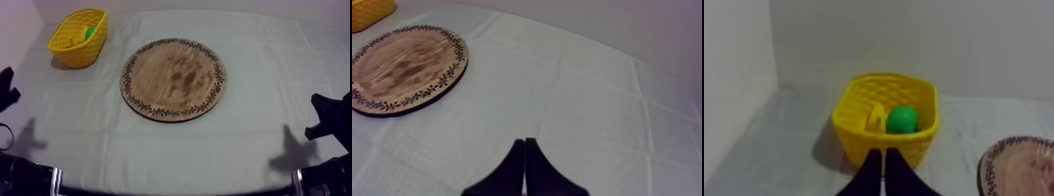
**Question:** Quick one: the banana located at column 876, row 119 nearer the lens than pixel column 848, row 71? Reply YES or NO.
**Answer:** YES.

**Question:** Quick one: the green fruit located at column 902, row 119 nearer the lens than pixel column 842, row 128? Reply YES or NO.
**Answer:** NO.

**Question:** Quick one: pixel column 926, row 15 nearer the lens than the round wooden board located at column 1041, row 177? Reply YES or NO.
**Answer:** NO.

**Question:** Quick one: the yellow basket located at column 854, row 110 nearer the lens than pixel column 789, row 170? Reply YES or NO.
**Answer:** NO.

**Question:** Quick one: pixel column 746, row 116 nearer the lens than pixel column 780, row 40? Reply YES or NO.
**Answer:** YES.

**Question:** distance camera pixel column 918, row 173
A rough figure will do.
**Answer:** 0.47 meters.

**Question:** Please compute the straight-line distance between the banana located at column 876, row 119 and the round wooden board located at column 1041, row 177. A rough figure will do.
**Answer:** 0.40 meters.

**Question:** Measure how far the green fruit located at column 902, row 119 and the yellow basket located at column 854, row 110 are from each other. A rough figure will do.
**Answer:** 0.11 meters.

